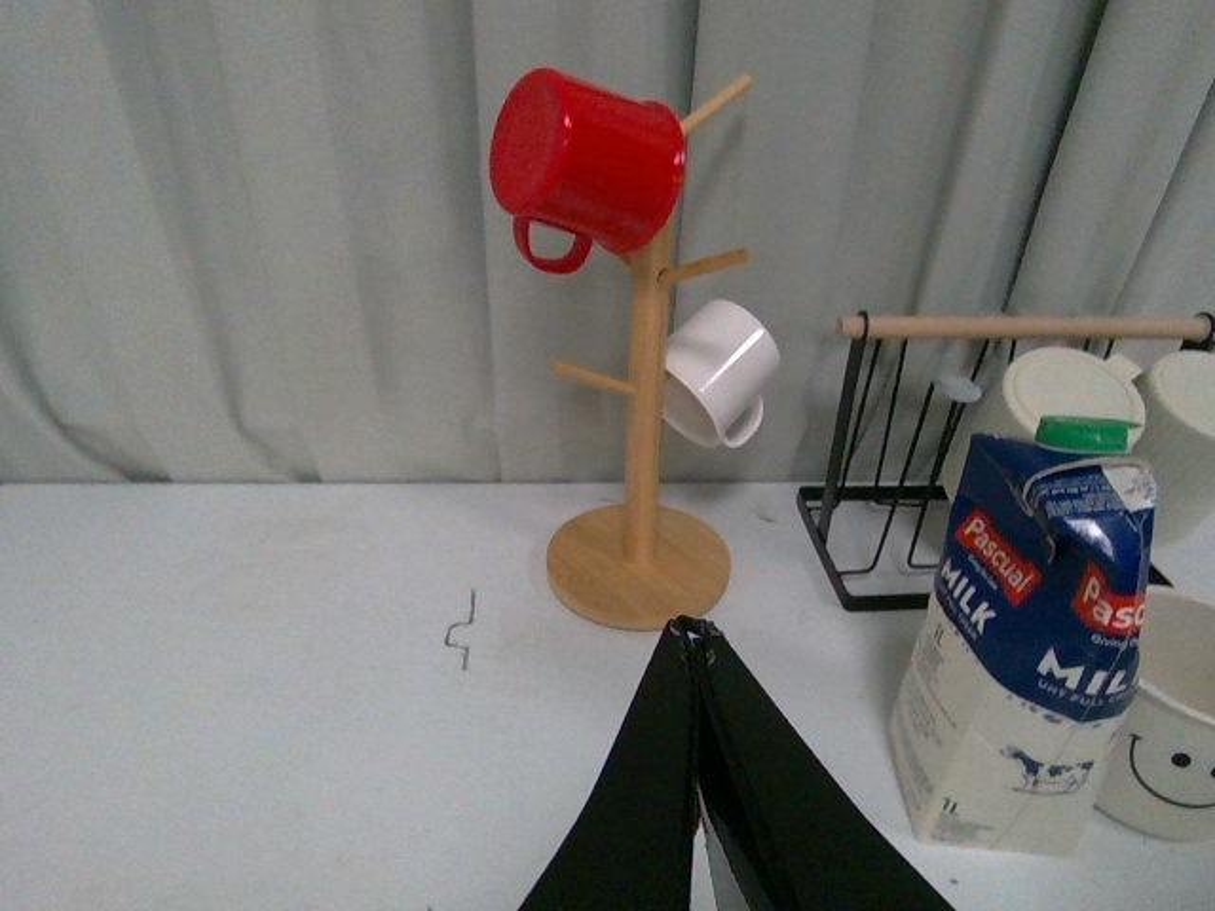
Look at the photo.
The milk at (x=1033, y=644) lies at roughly 0.285 meters from the camera.
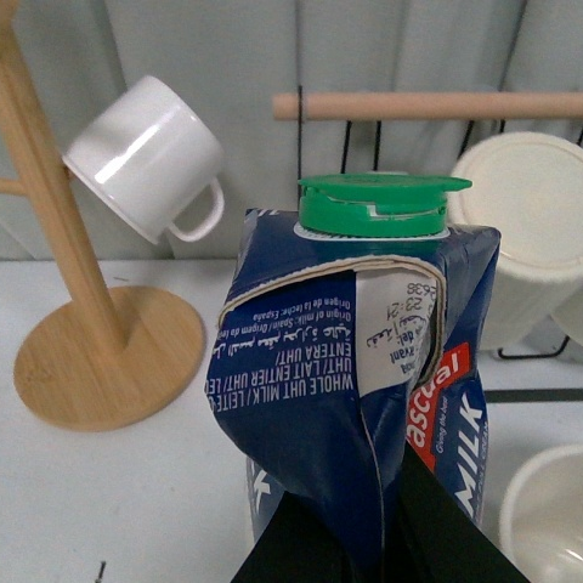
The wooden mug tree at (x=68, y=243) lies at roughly 0.268 meters from the camera.
